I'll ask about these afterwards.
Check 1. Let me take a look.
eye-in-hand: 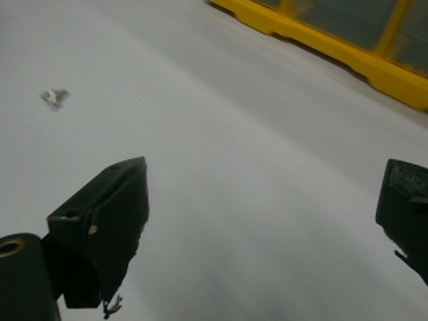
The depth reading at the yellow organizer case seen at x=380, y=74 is 27.6cm.
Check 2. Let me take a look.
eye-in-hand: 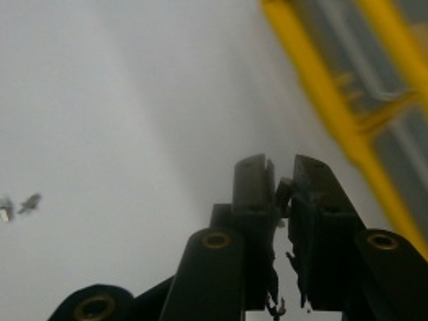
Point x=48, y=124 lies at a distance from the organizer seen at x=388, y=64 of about 24.4cm.
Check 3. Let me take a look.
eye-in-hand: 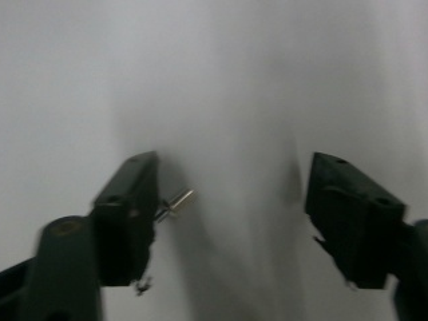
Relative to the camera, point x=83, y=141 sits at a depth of 11.0cm.
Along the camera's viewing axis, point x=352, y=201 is 7.1cm out.
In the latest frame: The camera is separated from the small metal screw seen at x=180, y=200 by 11.4cm.
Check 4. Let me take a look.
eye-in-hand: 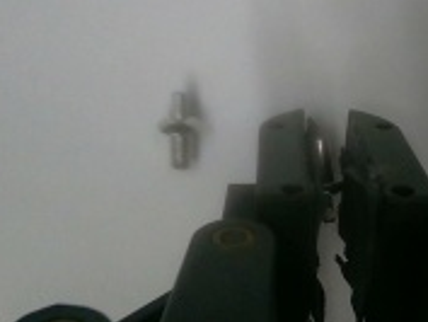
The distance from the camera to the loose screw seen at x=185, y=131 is 12.1cm.
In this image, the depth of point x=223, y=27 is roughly 11.5cm.
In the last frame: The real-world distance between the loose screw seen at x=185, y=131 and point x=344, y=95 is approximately 3.7cm.
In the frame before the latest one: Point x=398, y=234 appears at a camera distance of 6.7cm.
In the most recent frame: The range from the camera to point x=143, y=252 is 12.9cm.
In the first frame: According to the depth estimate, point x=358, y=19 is 27.4cm from the camera.
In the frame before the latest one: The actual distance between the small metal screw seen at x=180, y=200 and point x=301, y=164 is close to 5.0cm.
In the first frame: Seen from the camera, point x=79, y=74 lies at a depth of 31.3cm.
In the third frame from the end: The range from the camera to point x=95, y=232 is 27.1cm.
